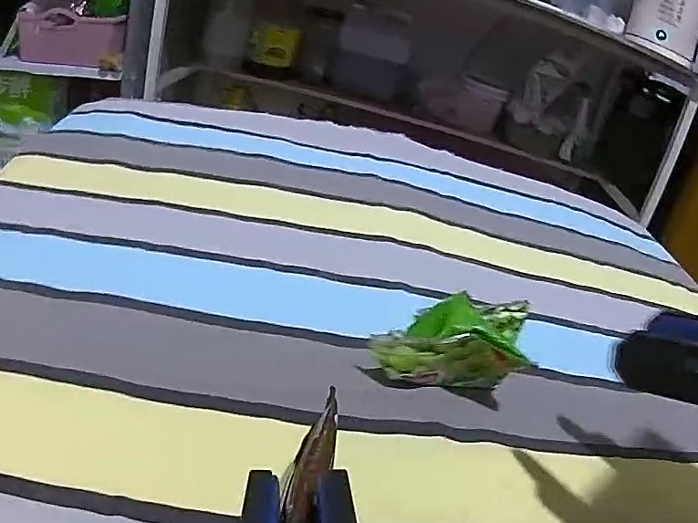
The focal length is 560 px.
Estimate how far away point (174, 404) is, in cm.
19.9
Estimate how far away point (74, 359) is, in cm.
20.5
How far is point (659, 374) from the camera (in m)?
0.149
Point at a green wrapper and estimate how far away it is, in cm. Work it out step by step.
Position in the image: (457, 341)
Opposite edges: (378, 335), (516, 342)
Size in pixels = √((516 − 378)² + (342 − 335)²) = 138 px
Actual size ≈ 5.7 cm
Depth = focal length × actual size / size in pixels = 560 × 5.7 / 138 = 23.1 cm
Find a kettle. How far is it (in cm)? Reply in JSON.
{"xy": [671, 12], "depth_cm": 71.0}
